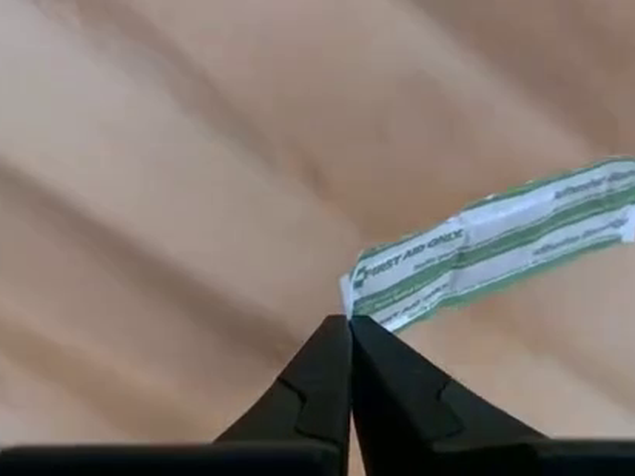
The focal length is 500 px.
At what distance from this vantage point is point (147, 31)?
0.134 m

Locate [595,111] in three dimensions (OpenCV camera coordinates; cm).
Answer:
(7.8, -3.5, 14.2)

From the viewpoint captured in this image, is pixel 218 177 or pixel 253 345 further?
pixel 253 345

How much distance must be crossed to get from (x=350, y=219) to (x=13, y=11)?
0.109 metres

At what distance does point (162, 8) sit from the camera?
13.2cm

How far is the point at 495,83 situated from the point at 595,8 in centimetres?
3.0

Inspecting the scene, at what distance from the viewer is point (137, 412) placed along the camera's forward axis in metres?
0.182

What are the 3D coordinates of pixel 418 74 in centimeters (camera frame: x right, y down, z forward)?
(2.8, -4.5, 13.8)

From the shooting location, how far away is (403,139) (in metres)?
0.145

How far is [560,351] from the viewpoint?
0.170 meters

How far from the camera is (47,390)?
0.587 ft

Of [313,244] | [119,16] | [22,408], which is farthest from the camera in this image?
[22,408]

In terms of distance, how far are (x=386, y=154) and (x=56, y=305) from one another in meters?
0.119

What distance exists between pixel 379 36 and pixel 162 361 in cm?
12.6

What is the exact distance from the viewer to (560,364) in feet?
0.565

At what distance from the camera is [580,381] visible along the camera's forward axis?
175mm

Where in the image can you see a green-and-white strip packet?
(504, 241)

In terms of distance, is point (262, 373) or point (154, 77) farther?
point (262, 373)
